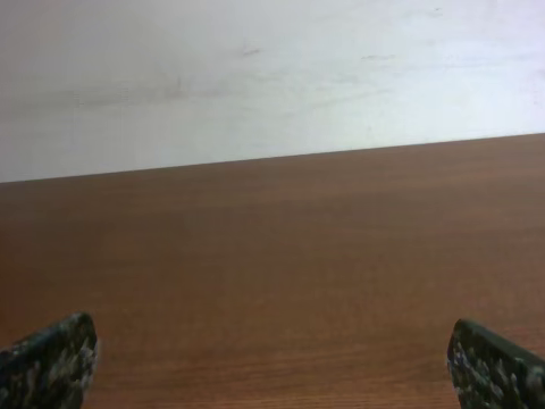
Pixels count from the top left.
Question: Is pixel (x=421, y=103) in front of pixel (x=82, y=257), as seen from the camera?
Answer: Nope

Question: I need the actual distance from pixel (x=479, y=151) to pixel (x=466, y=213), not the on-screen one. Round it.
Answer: 19 centimetres

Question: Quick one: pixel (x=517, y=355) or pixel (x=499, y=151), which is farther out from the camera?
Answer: Pixel (x=499, y=151)

